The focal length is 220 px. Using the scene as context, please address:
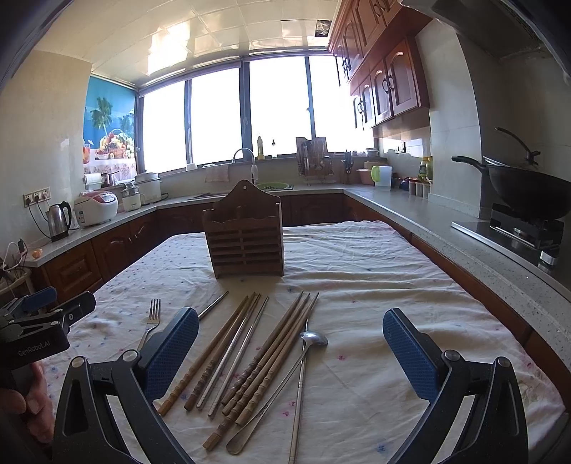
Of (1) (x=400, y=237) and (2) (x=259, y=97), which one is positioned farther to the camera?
(2) (x=259, y=97)

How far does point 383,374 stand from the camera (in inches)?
7.21

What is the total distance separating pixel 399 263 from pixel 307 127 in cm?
192.9

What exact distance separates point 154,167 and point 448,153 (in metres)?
2.652

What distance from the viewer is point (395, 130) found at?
1411 millimetres

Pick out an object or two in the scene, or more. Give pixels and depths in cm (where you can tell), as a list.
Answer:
- wok (528, 196)
- steel spoon (311, 339): 24.1 cm
- steel fork (152, 318): 28.9 cm
- wooden slatted utensil holder (246, 239): 39.8 cm

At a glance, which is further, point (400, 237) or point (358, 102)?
point (358, 102)

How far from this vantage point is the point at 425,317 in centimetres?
25.5

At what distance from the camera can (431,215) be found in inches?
23.61

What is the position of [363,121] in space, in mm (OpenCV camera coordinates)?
(597, -1008, 1526)

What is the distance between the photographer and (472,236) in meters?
0.381

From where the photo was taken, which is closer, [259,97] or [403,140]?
[403,140]

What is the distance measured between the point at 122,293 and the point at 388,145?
212.5 cm

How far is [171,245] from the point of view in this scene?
65.7cm

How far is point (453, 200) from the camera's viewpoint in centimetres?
69.2

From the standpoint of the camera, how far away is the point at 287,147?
6.552 feet

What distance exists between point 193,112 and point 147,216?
4.336 ft

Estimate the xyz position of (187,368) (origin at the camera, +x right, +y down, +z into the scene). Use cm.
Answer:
(-11.7, 14.1, 20.4)
